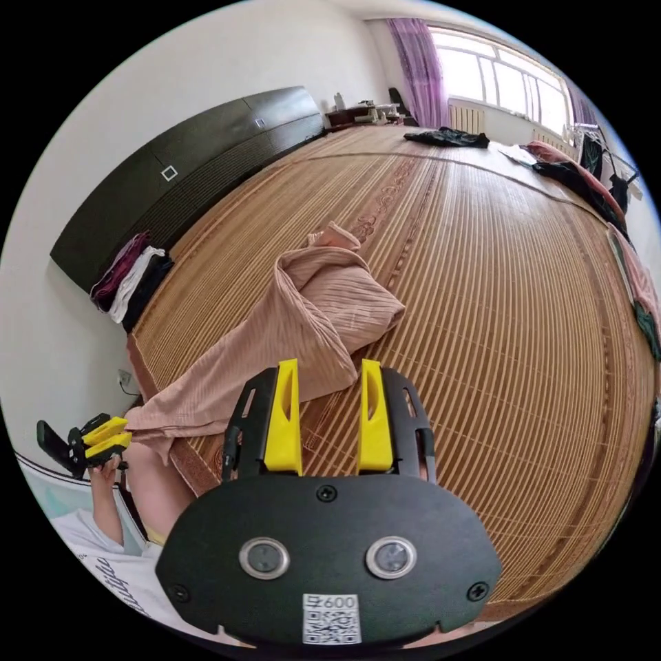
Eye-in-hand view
* **range to the point at (317, 443) (mm):** 198
* **range to the point at (383, 275) (mm):** 273
* **range to the point at (177, 407) (mm):** 255
* **range to the point at (481, 276) (mm):** 231
* **range to the point at (455, 283) (mm):** 237
* **range to the point at (425, 211) (mm):** 319
* **depth at the point at (219, 443) (mm):** 233
